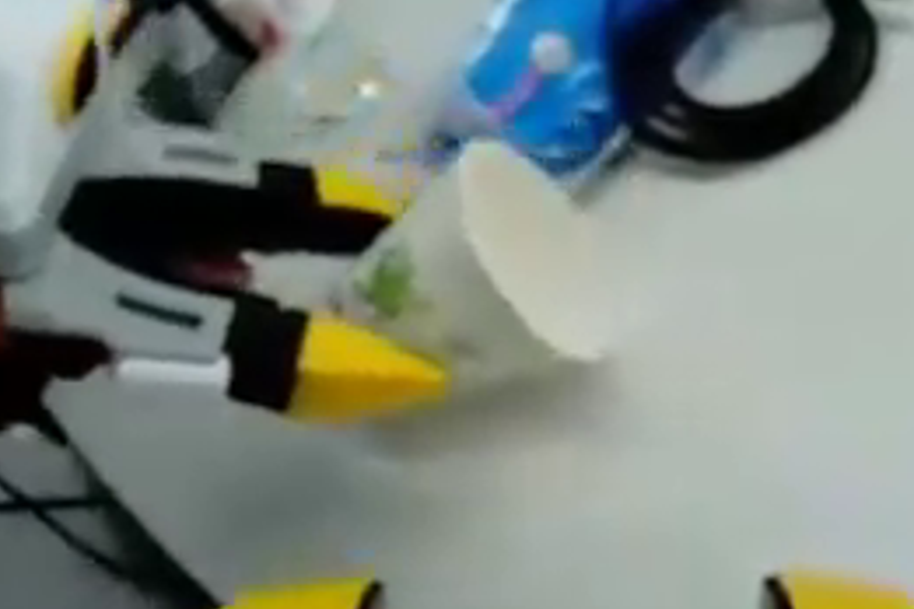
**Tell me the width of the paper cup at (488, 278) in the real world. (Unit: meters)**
0.066 meters

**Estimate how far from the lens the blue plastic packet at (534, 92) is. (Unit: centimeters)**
30.2 centimeters

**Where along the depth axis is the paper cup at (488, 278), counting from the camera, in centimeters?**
19.8 centimeters

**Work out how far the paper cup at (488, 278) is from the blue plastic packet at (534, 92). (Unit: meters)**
0.128 meters

